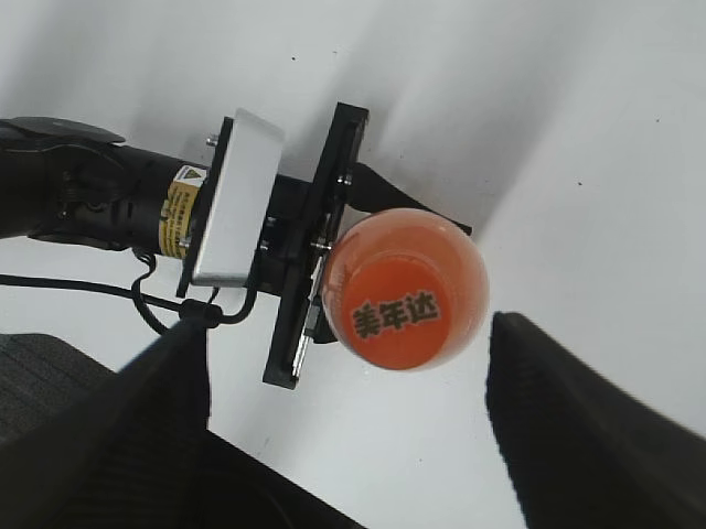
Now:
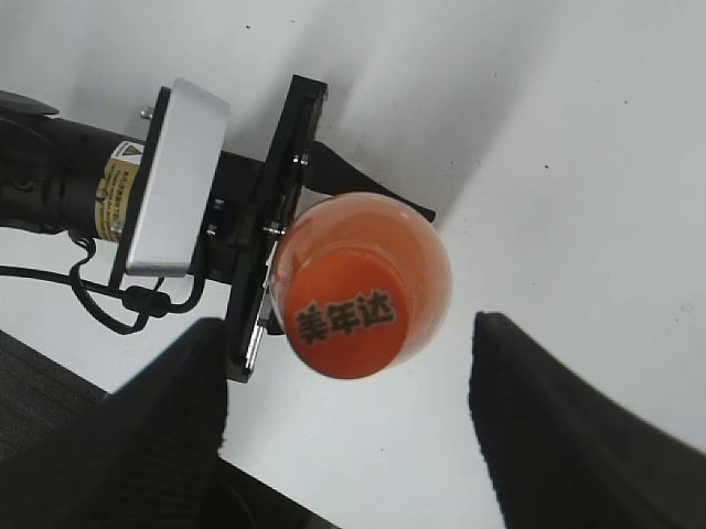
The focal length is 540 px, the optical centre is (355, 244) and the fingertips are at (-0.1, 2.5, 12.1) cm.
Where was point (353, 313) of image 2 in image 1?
[402, 311]
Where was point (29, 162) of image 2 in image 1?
[101, 185]
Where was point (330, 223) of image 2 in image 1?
[376, 235]
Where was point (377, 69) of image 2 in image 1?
[414, 94]
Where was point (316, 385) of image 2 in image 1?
[357, 396]
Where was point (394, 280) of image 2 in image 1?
[437, 282]
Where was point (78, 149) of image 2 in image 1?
[145, 173]
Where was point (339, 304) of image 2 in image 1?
[389, 303]
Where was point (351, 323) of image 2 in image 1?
[400, 320]
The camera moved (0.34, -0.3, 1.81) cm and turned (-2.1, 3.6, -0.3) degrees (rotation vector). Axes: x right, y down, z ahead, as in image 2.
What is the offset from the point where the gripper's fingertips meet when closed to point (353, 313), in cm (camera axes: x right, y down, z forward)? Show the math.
Same point in image 1: (402, 311)
Lens distortion: small
Without the rotation = (402, 311) rotated by (2.1, -3.6, 0.3) degrees = (368, 291)
Shift in y = 291 - 313 = -22 px
Pixels from centre = 291 - 244 = 47 px
Depth = (focal length × move down - pixels from centre × move ahead) / shift = (540 × (-0.3) - 47 × 1.81) / (-22) = (-162 - 85.07) / (-22) = -247.07 / (-22) = 11.2 cm
Right of the camera = (x - centre x) × depth / focal length = (353 - 355) × 11.2 / 540 = 0.0 cm
Down from the camera = (y - centre y) × depth / focal length = (313 - 244) × 11.2 / 540 = 1.4 cm
From the fingertips = (right, down, depth) - fingertips = (0.0, 1.4, 11.2) - (-0.1, 2.5, 12.1) = (0.1, -1.1, -0.9) cm
Between the fingers? maybe
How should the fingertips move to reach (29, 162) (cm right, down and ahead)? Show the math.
Same point in image 1: (101, 185)
Lens distortion: small
Without the rotation = (101, 185) rotated by (2.1, -3.6, 0.3) degrees = (57, 161)
Shift in x = 57 - 29 = 28 px
Pixels from centre = 57 - 355 = -298 px
Depth = (focal length × move right - pixels from centre × move ahead) / shift = (540 × 0.34 - (-298) × 1.81) / 28 = (183.6 - (-539.38)) / 28 = 722.98 / 28 = 25.8 cm
Right of the camera ≈ -15.4 cm
Down from the camera ≈ -3.9 cm
From the fingertips = (right, down, depth) - fingertips = (-15.4, -3.9, 25.8) - (-0.1, 2.5, 12.1) = (-15.3, -6.4, 13.7) cm
Between the fingers? no
